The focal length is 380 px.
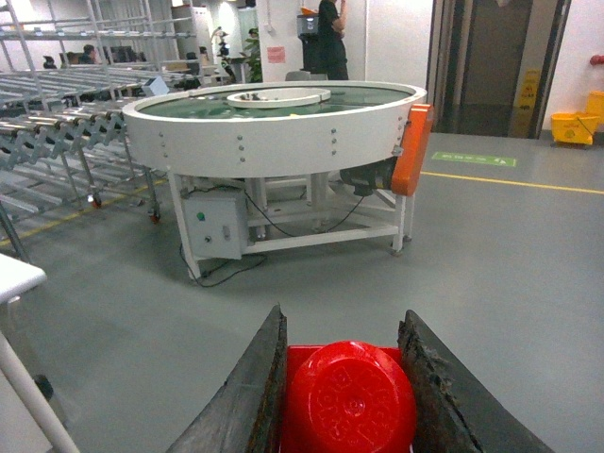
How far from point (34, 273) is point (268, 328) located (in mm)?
761

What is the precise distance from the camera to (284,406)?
0.09 meters

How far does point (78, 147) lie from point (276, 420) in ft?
8.17

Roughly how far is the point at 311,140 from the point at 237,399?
152.5 cm

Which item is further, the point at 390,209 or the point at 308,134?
the point at 390,209

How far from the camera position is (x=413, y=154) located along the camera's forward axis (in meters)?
1.74

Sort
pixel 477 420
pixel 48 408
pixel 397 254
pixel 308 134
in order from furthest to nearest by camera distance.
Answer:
pixel 397 254 → pixel 308 134 → pixel 48 408 → pixel 477 420

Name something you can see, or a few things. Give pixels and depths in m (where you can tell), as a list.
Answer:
- shelf (66, 85)
- red block (349, 400): 0.073 m

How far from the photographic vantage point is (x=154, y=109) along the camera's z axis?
7.024 feet

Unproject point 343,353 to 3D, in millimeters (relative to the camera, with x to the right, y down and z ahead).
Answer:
(8, 24, 79)

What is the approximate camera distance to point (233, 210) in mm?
1730

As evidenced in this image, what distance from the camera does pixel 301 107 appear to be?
200.8 cm

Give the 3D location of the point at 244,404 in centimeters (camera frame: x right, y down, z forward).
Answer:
(-1.1, 2.9, 6.5)

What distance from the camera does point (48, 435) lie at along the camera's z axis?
0.81 m

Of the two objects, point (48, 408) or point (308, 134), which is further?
point (308, 134)

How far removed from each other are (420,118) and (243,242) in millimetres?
1012

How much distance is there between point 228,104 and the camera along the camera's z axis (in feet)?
7.15

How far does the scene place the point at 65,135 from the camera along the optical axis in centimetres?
210.5
